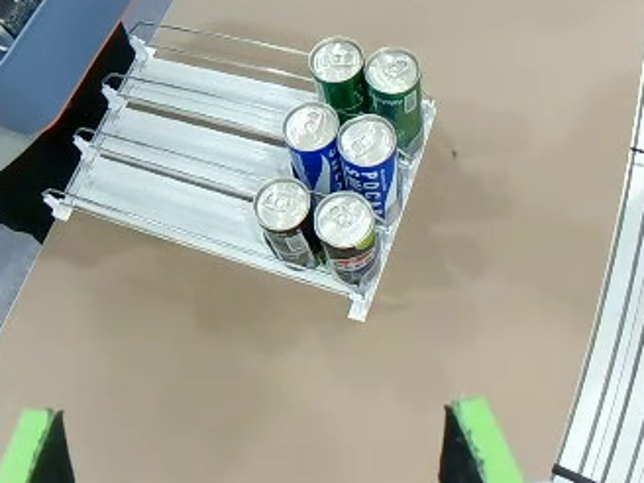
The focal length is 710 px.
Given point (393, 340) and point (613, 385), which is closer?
point (393, 340)

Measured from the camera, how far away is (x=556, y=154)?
73.3 cm

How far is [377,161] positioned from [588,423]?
40.1 cm

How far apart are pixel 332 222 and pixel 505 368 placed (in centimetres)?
22.6

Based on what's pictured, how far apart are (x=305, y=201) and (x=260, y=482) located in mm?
272

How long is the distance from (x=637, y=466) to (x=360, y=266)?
16.12 inches

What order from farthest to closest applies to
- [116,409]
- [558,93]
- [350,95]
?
1. [558,93]
2. [116,409]
3. [350,95]

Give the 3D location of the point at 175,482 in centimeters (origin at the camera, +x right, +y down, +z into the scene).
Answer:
(-14.0, 23.8, 65.8)

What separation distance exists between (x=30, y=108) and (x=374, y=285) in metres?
0.36

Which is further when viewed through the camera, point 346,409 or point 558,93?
point 558,93

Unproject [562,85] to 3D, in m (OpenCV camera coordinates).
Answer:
(0.276, -0.173, 0.762)

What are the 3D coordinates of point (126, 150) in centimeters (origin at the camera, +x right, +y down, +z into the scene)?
(-22.6, -10.5, 79.5)

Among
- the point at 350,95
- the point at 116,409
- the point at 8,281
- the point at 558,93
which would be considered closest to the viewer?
the point at 350,95

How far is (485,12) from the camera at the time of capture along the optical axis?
2.653ft

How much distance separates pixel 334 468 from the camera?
648 millimetres

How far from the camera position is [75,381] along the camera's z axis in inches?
27.86

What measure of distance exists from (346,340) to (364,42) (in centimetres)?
35.4

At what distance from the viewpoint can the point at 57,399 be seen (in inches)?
27.66

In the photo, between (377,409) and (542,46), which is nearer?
(377,409)

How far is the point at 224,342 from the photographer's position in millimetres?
705

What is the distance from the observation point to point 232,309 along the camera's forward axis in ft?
2.35

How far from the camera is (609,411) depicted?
0.75 meters

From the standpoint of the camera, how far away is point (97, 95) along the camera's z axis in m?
0.88
